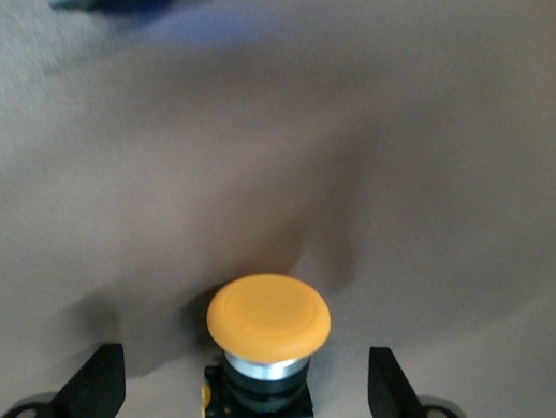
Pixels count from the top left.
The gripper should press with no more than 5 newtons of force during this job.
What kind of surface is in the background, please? A plain grey surface
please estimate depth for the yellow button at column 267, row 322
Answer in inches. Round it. 5 in
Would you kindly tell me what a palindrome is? A palindrome is a word or phrase that reads the same forwards and backwards.
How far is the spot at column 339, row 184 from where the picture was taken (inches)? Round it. 5 in
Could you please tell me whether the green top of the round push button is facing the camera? The round top does face the camera, but it is yellow rather than green.
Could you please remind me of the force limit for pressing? 5 newtons
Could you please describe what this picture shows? A round yellow push button on a black base with a silver collar sits between two black gripper fingers, in front of a plain grey surface.
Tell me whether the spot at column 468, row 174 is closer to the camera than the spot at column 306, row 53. no
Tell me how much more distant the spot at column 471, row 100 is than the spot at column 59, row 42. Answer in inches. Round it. 1 in
